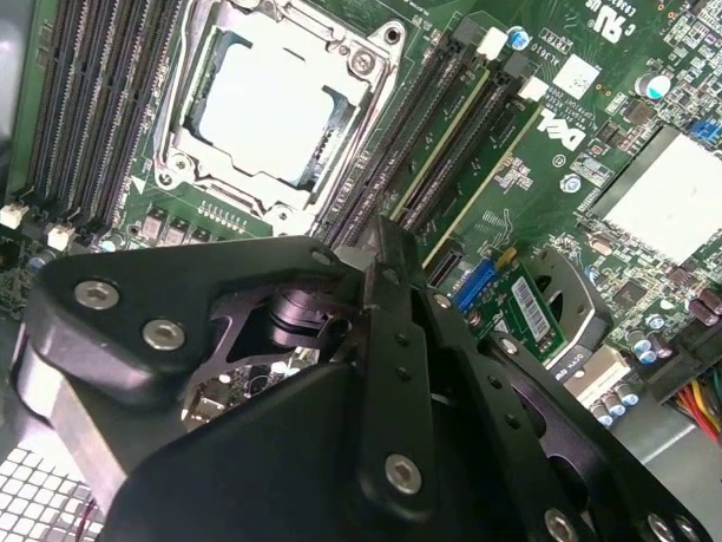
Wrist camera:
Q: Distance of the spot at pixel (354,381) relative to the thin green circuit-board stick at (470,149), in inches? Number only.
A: 5
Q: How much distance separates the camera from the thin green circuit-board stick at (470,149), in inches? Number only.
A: 7
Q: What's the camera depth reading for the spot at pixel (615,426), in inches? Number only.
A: 10
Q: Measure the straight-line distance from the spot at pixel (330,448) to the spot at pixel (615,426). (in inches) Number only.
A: 10
